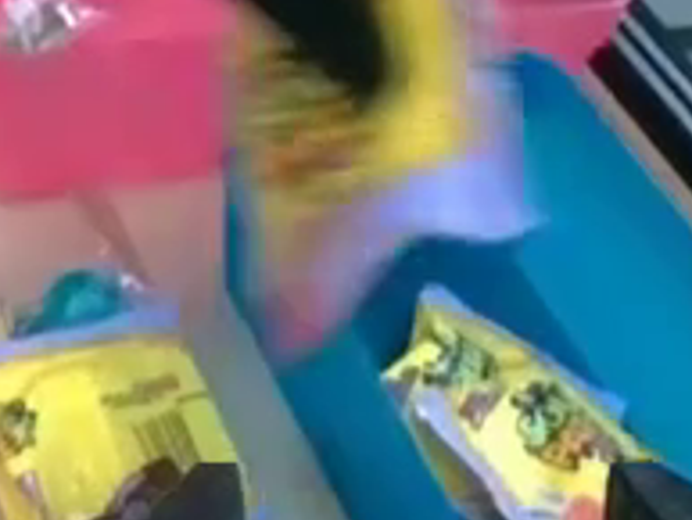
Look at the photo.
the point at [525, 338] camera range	40.7 centimetres
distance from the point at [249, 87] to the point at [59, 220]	16.8 centimetres
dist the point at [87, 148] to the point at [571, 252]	16.8 centimetres
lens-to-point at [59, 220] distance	39.7 centimetres
